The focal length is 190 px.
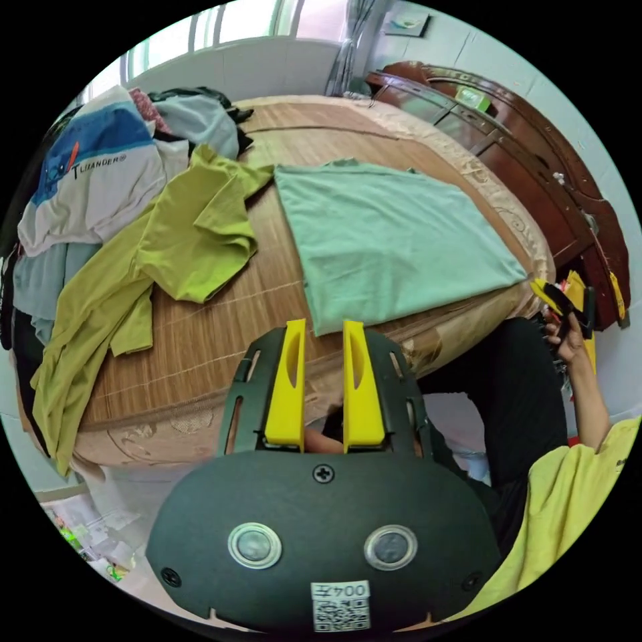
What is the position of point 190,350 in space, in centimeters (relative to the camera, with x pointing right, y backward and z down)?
(-29.2, -34.6, 5.2)

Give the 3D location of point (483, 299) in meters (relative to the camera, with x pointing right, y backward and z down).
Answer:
(0.551, -0.510, -0.096)

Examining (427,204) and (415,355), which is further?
(427,204)

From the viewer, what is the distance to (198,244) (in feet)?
1.351

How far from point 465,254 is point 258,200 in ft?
2.423

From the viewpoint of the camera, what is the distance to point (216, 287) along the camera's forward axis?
0.377m

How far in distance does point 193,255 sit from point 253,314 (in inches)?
9.87

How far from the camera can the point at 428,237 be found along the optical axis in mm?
519

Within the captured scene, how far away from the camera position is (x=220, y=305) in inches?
15.24

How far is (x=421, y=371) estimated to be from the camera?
0.476 metres

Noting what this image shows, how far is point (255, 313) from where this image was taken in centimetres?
39.4

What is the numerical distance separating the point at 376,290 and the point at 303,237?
22.1cm

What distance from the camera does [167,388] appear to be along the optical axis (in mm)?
312

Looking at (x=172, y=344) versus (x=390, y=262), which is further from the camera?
(x=390, y=262)

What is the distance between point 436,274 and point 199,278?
635 mm

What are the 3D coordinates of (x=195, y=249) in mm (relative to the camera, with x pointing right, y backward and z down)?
(-346, -408, -206)

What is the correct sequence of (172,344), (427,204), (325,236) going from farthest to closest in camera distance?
1. (427,204)
2. (325,236)
3. (172,344)

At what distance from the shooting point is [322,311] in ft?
1.245

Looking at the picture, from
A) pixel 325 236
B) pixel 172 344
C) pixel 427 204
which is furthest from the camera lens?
pixel 427 204

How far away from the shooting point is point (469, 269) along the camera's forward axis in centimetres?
51.3

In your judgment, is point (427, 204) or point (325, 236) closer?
point (325, 236)

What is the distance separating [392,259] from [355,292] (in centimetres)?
15.8

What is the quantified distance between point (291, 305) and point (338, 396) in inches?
8.73
